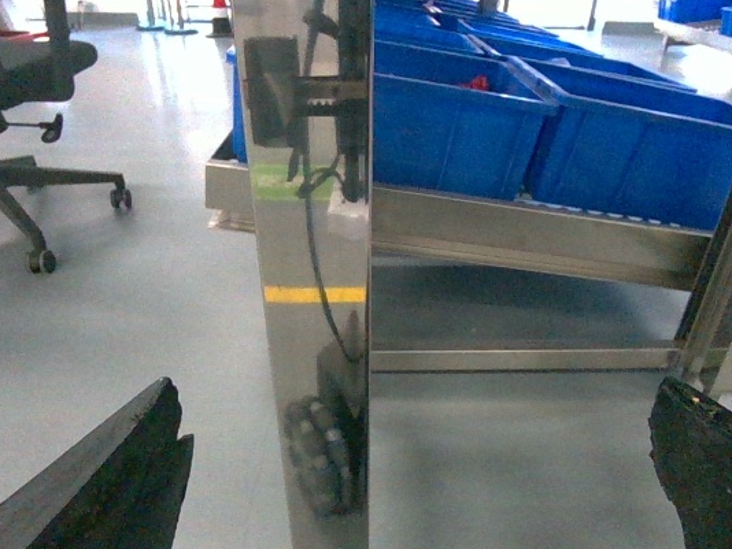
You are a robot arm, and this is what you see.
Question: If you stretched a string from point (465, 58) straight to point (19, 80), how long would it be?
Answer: 0.944 metres.

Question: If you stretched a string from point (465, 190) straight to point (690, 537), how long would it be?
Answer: 0.813 metres.

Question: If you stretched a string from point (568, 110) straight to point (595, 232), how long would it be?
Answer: 0.194 metres.

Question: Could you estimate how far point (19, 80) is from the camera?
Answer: 1.190 metres.

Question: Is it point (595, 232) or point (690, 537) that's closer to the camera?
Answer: Point (690, 537).

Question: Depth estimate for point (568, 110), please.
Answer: 0.805 metres.

